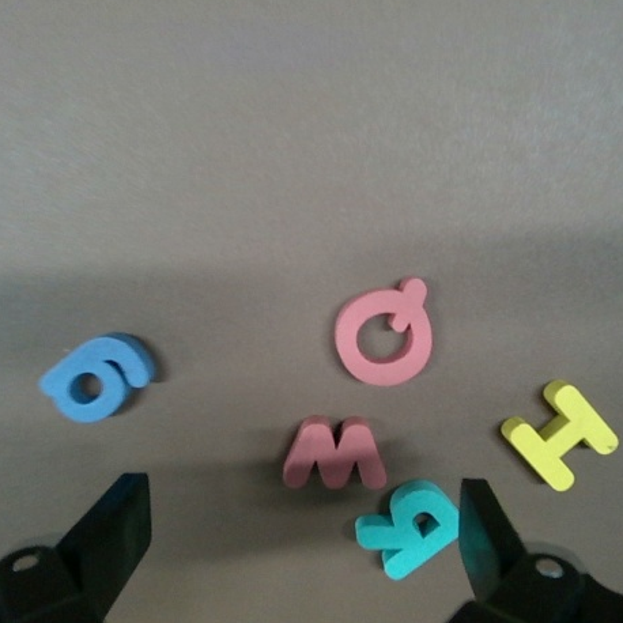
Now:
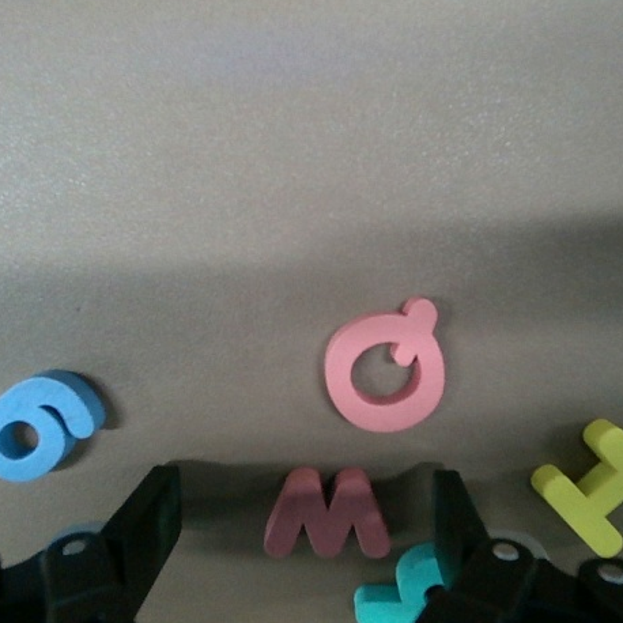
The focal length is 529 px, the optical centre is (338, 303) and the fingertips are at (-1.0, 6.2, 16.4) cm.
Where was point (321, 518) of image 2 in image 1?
[330, 457]
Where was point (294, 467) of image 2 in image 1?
[309, 413]
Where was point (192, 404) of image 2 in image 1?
[226, 362]
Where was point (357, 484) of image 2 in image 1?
[360, 430]
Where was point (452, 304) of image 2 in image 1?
[439, 283]
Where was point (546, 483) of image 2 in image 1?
[512, 430]
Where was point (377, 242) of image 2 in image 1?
[379, 232]
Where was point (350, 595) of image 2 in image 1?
[352, 519]
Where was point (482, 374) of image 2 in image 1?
[462, 341]
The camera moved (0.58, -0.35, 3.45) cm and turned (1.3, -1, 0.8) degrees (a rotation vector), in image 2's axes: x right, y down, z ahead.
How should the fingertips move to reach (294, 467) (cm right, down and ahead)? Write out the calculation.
Match in image 1: (309, 413)
Lens distortion: small
Corrected for the turn = (309, 413) rotated by (-1.3, 1, -0.8) degrees = (320, 426)
Disparity in y = 426 - 467 = -41 px
Pixels from centre = 426 - 303 = 123 px
Depth = (focal length * move down - pixels from centre * move ahead) / disparity = (529 * (-0.35) - 123 * 3.45) / (-41) = (-185.15 - 424.35) / (-41) = -609.5 / (-41) = 14.9 cm
Right of the camera = (x - centre x) * depth / focal length = (294 - 338) * 14.9 / 529 = -1.2 cm
Down from the camera = (y - centre y) * depth / focal length = (467 - 303) * 14.9 / 529 = 4.6 cm
Offset = (right, down, depth) - fingertips = (-1.2, 4.6, 14.9) - (-1.0, 6.2, 16.4) = (-0.2, -1.6, -1.5) cm
Between the fingers? maybe
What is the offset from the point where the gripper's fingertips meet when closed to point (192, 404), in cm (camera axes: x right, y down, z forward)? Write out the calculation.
Match in image 1: (226, 362)
Lens distortion: small
Corrected for the turn = (226, 362) rotated by (-1.3, 1, -0.8) degrees = (236, 375)
Disparity in x = 236 - 192 = 44 px
Pixels from centre = 236 - 338 = -102 px
Depth = (focal length * move right - pixels from centre * move ahead) / disparity = (529 * 0.58 - (-102) * 3.45) / 44 = (306.82 - (-351.9)) / 44 = 658.72 / 44 = 15.0 cm
Right of the camera = (x - centre x) * depth / focal length = (192 - 338) * 15.0 / 529 = -4.1 cm
Down from the camera = (y - centre y) * depth / focal length = (404 - 303) * 15.0 / 529 = 2.9 cm
Offset = (right, down, depth) - fingertips = (-4.1, 2.9, 15.0) - (-1.0, 6.2, 16.4) = (-3.1, -3.3, -1.4) cm
Between the fingers? no
